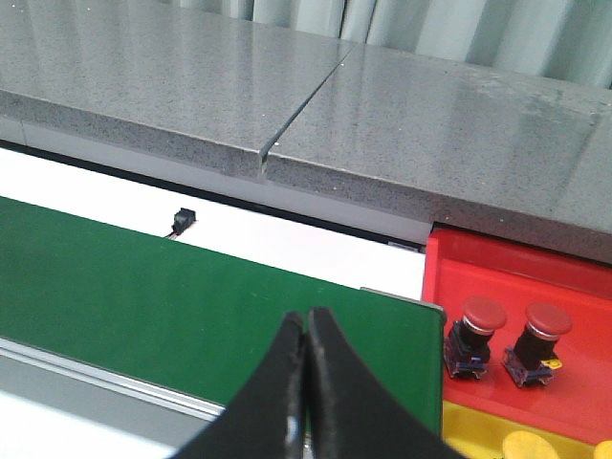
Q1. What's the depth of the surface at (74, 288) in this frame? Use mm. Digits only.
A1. 395

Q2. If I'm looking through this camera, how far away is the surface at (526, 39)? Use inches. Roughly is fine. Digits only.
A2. 42

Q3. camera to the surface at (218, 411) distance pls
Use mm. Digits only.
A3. 325

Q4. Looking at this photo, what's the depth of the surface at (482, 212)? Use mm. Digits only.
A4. 542

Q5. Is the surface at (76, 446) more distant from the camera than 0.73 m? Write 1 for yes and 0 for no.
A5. 0

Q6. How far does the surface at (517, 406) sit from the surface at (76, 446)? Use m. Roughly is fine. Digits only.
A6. 0.37

